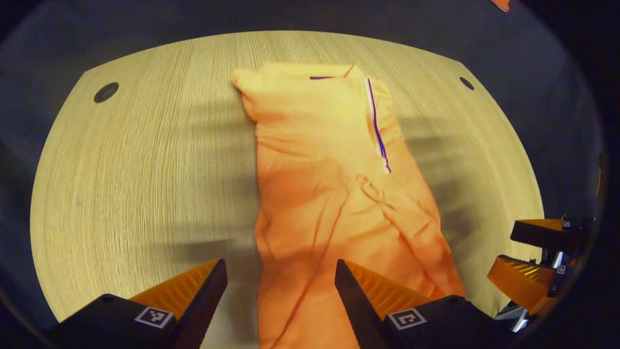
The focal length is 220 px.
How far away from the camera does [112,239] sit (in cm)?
15.3

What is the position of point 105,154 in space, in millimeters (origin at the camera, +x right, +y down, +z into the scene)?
(-277, -34, 194)

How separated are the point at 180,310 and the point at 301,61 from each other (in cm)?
40.2

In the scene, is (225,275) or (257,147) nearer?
(225,275)

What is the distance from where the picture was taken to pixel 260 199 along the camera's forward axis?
21.2 cm

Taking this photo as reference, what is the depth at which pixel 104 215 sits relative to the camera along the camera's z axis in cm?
16.1

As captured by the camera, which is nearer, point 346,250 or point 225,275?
point 225,275

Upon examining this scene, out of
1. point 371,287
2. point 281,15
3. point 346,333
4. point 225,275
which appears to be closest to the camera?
point 371,287

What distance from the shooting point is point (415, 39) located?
446mm

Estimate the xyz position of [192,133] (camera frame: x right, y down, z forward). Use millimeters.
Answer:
(-142, -59, 232)

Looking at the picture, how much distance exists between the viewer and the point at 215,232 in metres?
0.19

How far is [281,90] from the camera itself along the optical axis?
0.26 meters

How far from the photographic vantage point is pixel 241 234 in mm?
193

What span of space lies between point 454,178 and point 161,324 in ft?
1.22

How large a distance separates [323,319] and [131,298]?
0.17m

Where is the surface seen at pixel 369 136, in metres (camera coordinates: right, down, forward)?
(0.074, -0.053, 0.255)

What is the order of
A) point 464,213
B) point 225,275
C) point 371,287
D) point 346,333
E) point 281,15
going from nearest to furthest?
point 371,287 < point 225,275 < point 346,333 < point 464,213 < point 281,15

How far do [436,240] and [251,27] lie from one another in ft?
1.75

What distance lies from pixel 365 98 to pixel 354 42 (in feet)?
0.88

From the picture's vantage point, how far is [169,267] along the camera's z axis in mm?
161

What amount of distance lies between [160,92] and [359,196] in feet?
1.08

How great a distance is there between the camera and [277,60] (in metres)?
0.32
